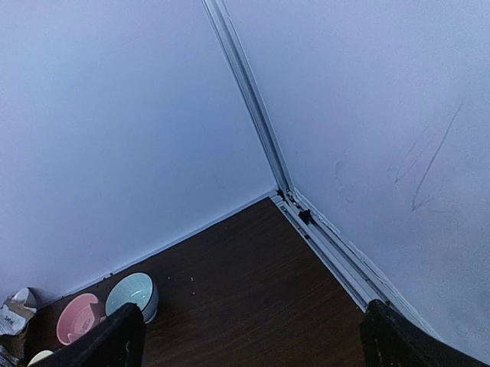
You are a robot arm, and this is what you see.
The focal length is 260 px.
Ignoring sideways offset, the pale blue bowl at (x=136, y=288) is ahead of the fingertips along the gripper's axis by 25.0 centimetres.
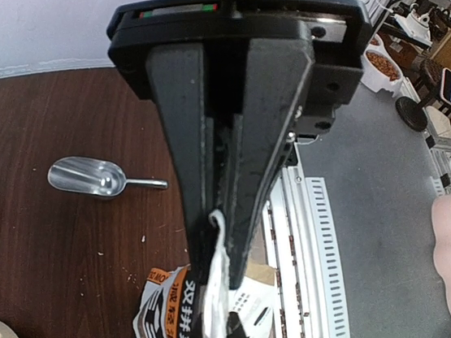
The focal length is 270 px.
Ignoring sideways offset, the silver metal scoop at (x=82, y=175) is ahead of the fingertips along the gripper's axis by 26.6 centimetres.
